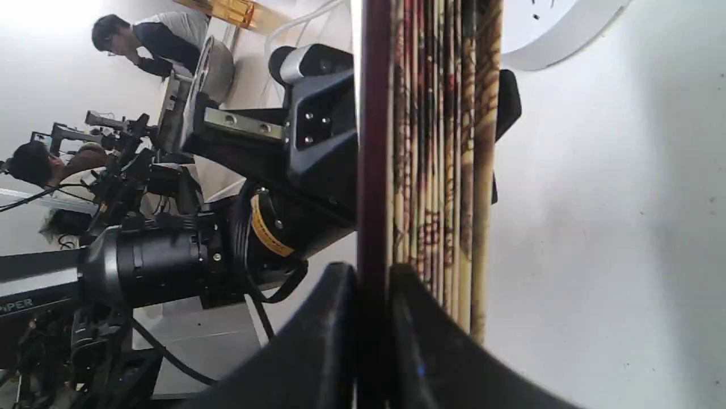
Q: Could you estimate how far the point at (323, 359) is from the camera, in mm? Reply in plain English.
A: In camera coordinates, the point at (323, 359) has a depth of 74 millimeters.
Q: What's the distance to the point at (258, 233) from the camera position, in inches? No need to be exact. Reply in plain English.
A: Along the camera's viewing axis, the point at (258, 233) is 11 inches out.
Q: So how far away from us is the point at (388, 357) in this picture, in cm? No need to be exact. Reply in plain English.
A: The point at (388, 357) appears at a camera distance of 8 centimeters.
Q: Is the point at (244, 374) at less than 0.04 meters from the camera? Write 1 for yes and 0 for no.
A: 0
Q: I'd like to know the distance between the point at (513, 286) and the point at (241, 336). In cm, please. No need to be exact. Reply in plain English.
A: Straight-line distance, the point at (513, 286) to the point at (241, 336): 126 centimeters.
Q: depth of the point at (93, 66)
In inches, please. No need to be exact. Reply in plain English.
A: From where the picture was taken, the point at (93, 66) is about 129 inches away.
